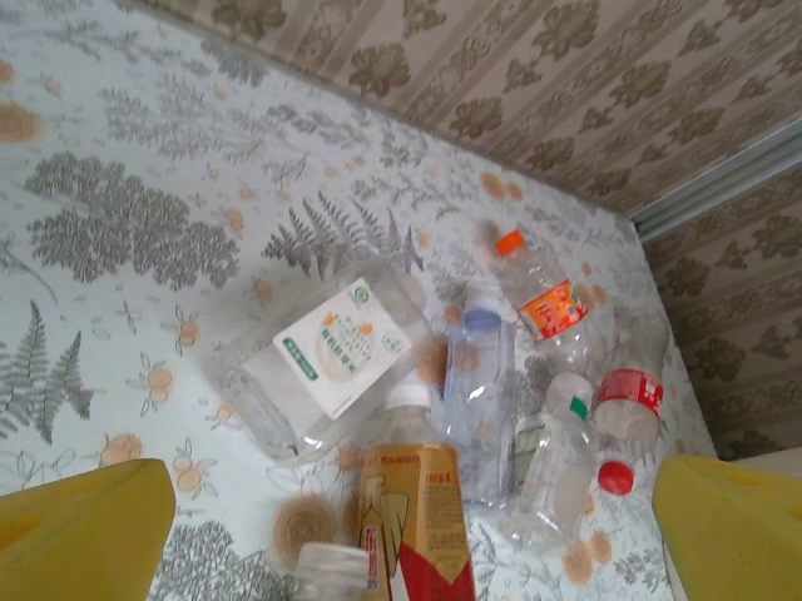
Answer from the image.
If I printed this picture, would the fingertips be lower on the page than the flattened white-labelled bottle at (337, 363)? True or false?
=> True.
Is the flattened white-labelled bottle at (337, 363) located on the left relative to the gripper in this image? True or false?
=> True.
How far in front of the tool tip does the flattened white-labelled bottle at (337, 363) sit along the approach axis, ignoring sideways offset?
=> Approximately 0.186m.
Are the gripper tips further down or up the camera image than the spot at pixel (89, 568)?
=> Up.
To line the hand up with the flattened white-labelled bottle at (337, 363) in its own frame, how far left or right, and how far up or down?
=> Left 0.044m and down 0.095m.
